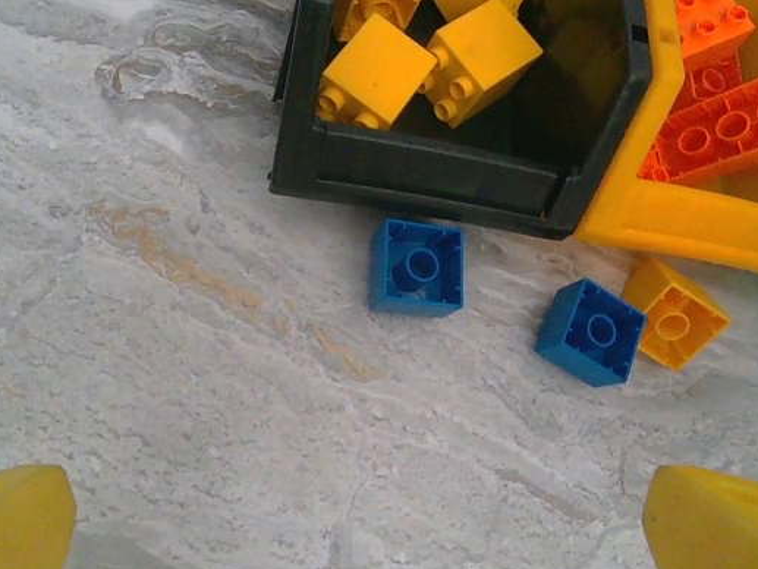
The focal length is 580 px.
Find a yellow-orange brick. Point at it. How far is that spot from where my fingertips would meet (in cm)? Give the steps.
Where the fingertips would meet: pixel (358, 498), depth ~ 9.3 cm
Yellow-orange brick: pixel (675, 314), depth ~ 23.8 cm
Forward = object depth - fingertip depth = 23.8 - 9.3 = 14.5 cm
Right of the fingertips ~ 13.4 cm
Down from the fingertips ~ -2.2 cm
Total distance = sqrt(forward**2 + right**2 + down**2) = sqrt(14.5**2 + 13.4**2 + (-2.2)**2) = 19.9 cm
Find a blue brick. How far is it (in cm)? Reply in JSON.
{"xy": [415, 267], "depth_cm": 22.4}
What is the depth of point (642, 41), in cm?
19.5
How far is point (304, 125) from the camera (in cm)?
18.5
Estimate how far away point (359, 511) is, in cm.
20.7
